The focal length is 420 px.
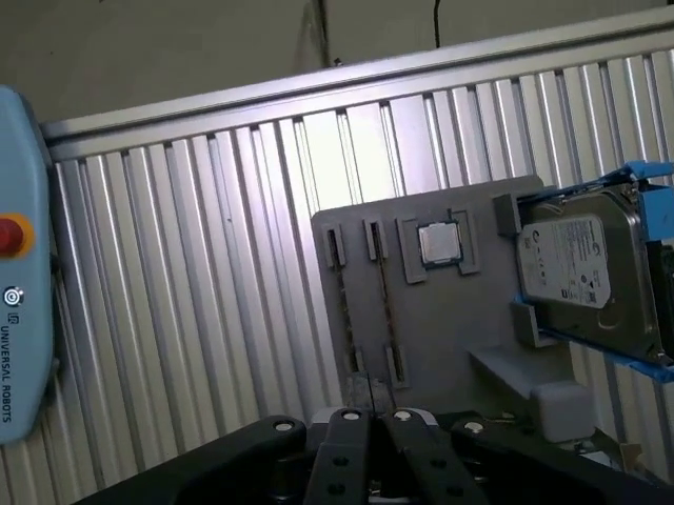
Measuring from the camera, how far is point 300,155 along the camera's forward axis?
0.369 m

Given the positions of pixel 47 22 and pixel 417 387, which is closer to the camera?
pixel 417 387

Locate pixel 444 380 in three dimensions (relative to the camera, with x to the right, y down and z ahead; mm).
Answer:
(94, 109, 365)

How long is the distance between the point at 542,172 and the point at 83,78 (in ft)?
3.910

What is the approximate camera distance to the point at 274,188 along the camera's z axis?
37.0 centimetres

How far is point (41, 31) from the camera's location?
109.1cm

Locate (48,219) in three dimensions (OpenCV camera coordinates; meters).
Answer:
(-0.241, -0.031, 0.343)

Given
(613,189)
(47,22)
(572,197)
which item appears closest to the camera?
(613,189)

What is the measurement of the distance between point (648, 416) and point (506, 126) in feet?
0.954

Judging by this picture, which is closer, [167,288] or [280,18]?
[167,288]

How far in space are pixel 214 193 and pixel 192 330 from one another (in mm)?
125

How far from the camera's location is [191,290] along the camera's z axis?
1.224ft

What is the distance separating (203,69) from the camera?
109.2 centimetres

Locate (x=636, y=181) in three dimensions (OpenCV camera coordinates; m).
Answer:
(0.157, -0.040, 0.216)

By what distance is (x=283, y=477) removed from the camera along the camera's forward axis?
99mm

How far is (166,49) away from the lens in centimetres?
108.8

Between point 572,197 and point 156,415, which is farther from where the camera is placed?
point 156,415

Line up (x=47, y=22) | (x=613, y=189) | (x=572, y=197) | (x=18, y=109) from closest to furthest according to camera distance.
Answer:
(x=613, y=189) → (x=572, y=197) → (x=18, y=109) → (x=47, y=22)

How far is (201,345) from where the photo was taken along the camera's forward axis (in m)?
0.373

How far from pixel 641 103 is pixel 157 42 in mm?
1125

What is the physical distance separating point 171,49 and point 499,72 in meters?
1.004

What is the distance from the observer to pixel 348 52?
1.086 m

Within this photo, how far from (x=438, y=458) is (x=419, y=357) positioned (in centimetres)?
28.4
